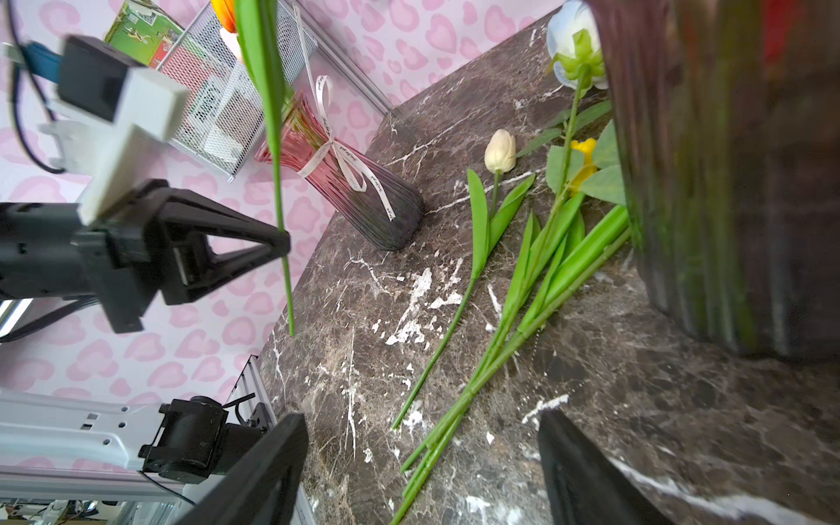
From the hand's current position, the flower near column 500, row 154 is to the right.
The tool-frame vertical offset from the gripper line to the flower near column 500, row 154 comes out to 1.7 in up.
